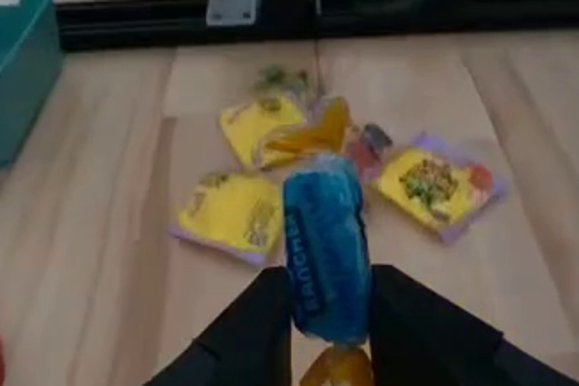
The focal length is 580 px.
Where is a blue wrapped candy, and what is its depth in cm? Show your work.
Pixel: (322, 246)
Opposite edges: (317, 165), (336, 342)
Span in pixels = sqrt((336 - 317)**2 + (342 - 165)**2) = 178 px
True span ~ 3.1 cm
Depth = focal length * true span / span in pixels = 580 * 3.1 / 178 = 10.1 cm
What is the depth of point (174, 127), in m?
0.495
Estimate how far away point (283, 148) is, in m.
0.456
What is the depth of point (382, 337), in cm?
9.2
